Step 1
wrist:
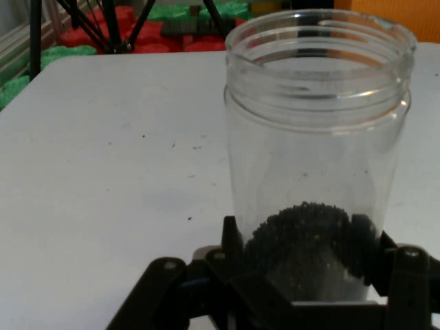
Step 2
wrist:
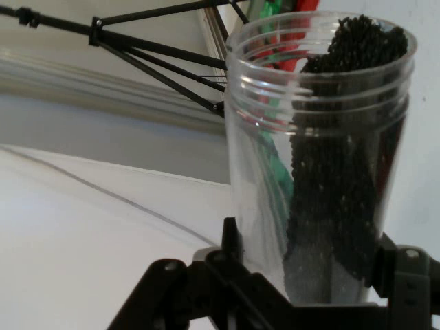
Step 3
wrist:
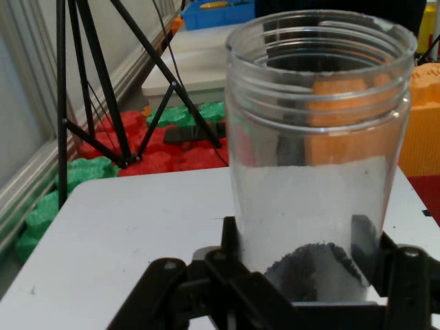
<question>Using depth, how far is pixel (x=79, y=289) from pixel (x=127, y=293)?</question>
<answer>7.1cm.</answer>
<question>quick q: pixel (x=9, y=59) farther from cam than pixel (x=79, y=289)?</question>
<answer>Yes.</answer>
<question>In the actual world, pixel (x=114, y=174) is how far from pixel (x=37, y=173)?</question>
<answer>17.3cm.</answer>
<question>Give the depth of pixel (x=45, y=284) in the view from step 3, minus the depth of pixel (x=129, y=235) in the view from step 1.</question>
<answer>25.9cm.</answer>
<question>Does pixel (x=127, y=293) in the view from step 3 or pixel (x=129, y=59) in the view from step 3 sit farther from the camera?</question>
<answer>Pixel (x=129, y=59) in the view from step 3.</answer>
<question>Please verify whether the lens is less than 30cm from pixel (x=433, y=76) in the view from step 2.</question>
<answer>No.</answer>
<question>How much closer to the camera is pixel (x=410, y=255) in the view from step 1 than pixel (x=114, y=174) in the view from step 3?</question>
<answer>89.7cm.</answer>
